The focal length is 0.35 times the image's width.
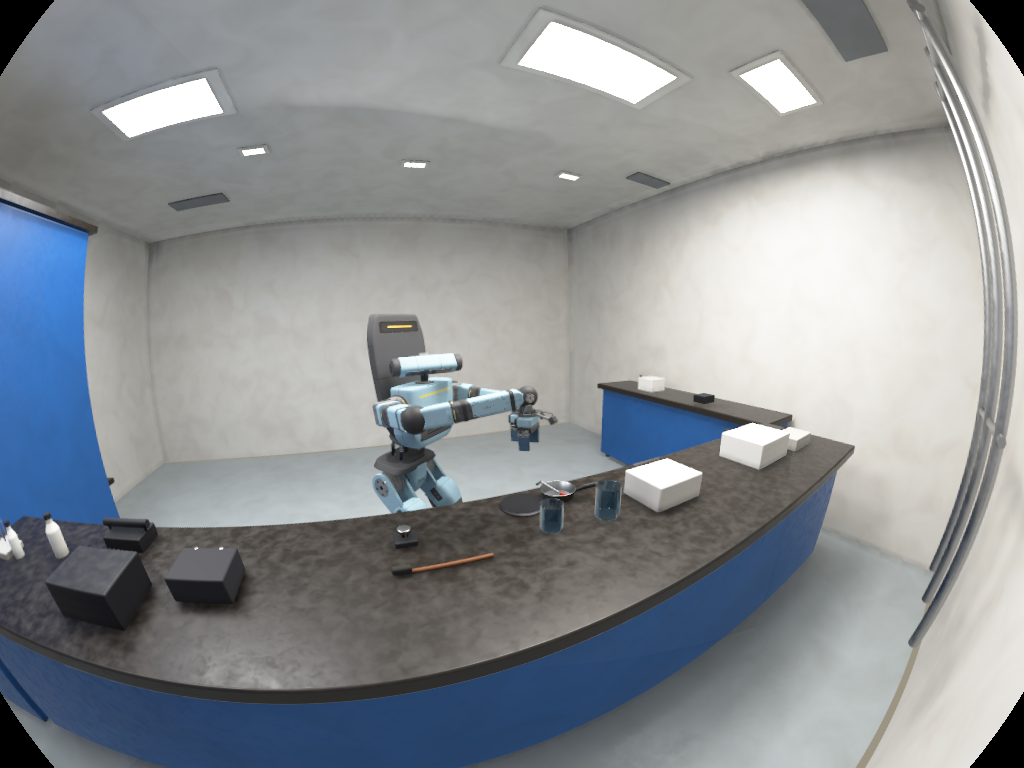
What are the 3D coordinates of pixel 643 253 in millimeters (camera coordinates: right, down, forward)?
(1655, -1642, 4124)

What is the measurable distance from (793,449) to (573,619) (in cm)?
179.8

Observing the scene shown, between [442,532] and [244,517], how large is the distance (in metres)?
2.851

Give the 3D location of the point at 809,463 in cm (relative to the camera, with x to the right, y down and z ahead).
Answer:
(164.3, 43.9, 147.9)

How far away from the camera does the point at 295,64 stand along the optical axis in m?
1.222

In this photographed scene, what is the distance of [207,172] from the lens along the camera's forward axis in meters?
2.068

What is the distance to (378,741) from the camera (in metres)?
0.652

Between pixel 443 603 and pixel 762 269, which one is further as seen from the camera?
pixel 762 269

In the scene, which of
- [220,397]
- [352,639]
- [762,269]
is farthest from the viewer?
[220,397]

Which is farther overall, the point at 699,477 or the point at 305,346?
the point at 305,346

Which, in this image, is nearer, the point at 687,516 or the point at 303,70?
the point at 687,516

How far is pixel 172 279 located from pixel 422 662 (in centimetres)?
579.7

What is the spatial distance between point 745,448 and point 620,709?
1.432 metres

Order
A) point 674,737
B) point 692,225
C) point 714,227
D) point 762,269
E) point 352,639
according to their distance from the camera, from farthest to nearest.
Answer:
1. point 692,225
2. point 714,227
3. point 762,269
4. point 674,737
5. point 352,639

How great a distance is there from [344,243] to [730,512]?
513.4cm

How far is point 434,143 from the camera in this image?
2.593 m

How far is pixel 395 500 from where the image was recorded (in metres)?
1.719

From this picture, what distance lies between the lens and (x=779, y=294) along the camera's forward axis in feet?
8.300

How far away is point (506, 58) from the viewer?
1.505 m

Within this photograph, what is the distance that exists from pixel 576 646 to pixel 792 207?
3.518 metres

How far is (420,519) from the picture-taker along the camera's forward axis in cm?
126.2

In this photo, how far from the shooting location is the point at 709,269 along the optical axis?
324.0 cm

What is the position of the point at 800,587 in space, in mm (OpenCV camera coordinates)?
(1939, 1368, 1590)
